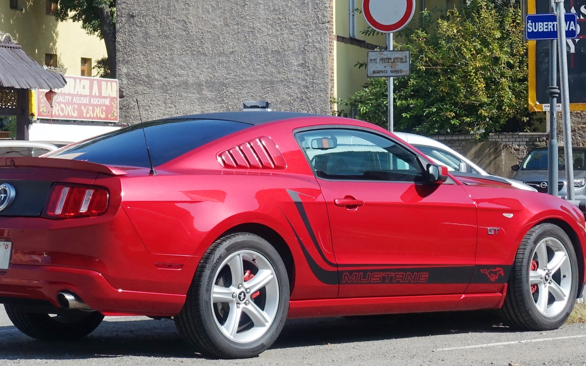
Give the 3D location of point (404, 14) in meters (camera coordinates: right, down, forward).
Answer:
(1.21, -1.82, 11.49)

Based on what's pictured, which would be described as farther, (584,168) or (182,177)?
(584,168)

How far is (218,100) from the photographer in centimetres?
3045

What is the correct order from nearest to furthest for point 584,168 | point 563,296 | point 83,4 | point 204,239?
point 204,239
point 563,296
point 584,168
point 83,4

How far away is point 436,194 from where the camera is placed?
6941 millimetres

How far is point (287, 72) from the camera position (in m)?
29.3

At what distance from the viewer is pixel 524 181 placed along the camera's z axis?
2304cm

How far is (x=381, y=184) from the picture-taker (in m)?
6.71

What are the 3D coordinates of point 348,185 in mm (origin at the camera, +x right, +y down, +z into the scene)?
(342, 18, 6531)

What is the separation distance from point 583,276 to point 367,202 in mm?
2154

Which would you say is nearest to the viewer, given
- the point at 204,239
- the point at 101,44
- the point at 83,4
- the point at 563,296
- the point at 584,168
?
the point at 204,239

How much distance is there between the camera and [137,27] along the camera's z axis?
104ft

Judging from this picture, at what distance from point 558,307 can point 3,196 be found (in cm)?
394

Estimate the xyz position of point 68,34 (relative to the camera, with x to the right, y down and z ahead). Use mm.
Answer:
(-10976, -7300, 51664)

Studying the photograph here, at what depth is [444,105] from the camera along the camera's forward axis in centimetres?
2791

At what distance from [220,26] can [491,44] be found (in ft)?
25.1

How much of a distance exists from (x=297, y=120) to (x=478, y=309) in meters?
1.95

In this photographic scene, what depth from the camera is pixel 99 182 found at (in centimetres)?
561

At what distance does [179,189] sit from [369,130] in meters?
1.66

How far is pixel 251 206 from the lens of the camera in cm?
596

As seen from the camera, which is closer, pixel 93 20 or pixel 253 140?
pixel 253 140

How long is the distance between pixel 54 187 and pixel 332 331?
259cm

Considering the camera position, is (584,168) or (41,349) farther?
(584,168)
